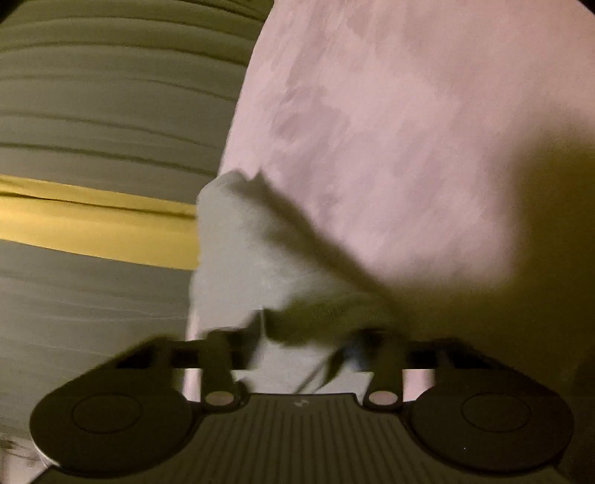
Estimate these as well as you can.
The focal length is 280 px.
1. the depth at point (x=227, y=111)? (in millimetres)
1086
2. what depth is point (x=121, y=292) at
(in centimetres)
110
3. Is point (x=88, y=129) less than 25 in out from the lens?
no
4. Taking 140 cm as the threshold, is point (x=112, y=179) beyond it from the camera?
no
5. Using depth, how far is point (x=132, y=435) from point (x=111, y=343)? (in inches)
61
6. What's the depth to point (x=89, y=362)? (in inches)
43
